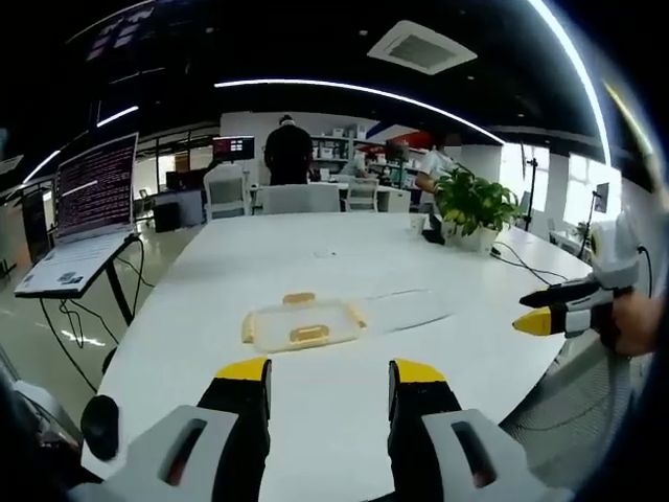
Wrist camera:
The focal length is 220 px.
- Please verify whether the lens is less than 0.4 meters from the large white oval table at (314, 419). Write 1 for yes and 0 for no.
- 1
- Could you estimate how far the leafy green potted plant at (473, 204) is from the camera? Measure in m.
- 0.69 meters.
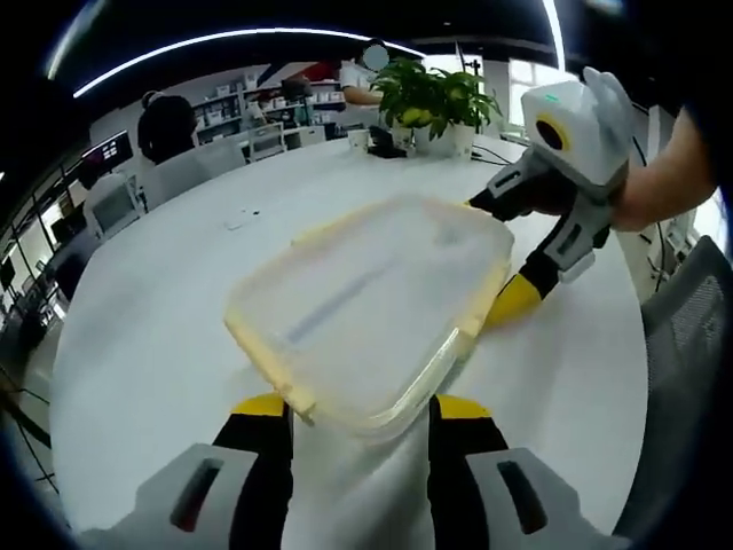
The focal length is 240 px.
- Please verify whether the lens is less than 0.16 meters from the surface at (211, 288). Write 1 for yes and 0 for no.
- 0
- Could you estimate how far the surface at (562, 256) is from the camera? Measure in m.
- 0.12 meters.
